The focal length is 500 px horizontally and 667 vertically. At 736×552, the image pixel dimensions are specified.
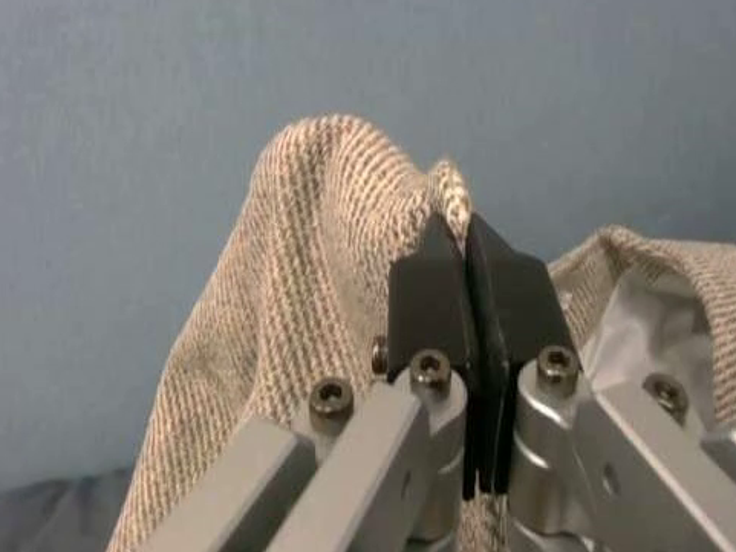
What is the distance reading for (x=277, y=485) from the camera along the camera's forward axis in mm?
74

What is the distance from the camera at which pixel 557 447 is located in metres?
0.087

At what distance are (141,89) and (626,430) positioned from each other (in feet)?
1.367

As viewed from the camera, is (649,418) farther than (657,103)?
No

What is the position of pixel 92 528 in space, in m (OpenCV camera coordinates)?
(-0.232, 0.160, 0.446)

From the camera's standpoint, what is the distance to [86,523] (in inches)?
17.80

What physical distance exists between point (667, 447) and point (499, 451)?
0.124 feet

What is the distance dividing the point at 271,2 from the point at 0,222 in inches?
10.18

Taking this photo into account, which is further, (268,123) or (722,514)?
(268,123)

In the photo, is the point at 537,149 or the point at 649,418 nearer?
the point at 649,418

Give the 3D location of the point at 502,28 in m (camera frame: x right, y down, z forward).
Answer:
(0.115, -0.159, 0.411)

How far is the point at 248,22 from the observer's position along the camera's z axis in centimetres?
39.4

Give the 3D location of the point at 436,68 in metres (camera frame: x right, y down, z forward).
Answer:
(0.059, -0.133, 0.416)

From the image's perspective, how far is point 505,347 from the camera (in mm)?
97

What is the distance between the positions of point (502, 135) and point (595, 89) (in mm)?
92

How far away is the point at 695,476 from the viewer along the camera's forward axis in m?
0.063

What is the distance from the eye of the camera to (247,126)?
419mm

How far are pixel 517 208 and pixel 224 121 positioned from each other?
269 mm

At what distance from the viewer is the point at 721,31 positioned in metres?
0.426

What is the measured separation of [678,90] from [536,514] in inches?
18.20

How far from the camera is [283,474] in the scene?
0.075m
